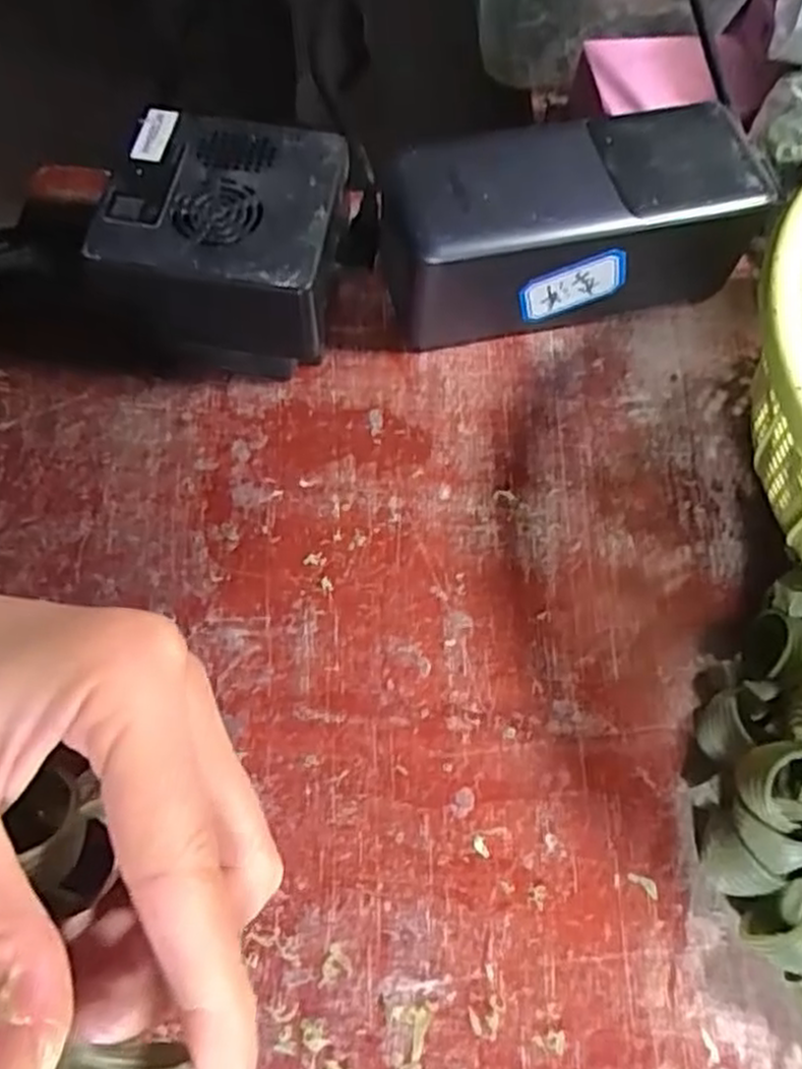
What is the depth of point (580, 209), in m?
0.256
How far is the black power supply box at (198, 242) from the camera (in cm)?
27.7
